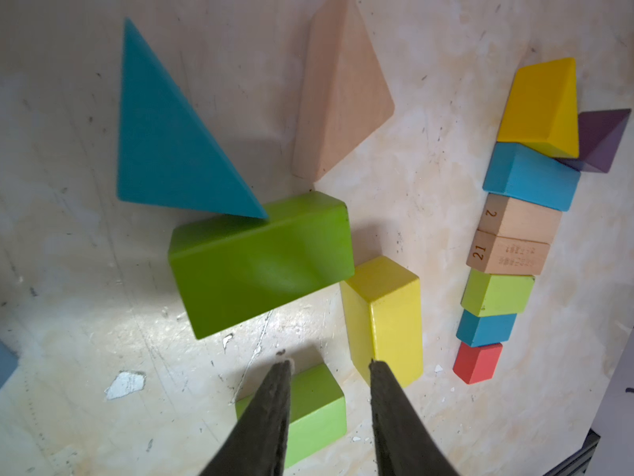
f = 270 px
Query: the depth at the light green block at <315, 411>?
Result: 12.8 centimetres.
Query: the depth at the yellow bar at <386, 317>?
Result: 12.3 centimetres.
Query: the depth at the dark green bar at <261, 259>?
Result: 9.0 centimetres.
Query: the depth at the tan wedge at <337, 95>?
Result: 8.6 centimetres.
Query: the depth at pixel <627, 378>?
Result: 47.6 centimetres.
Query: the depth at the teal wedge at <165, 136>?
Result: 7.1 centimetres.
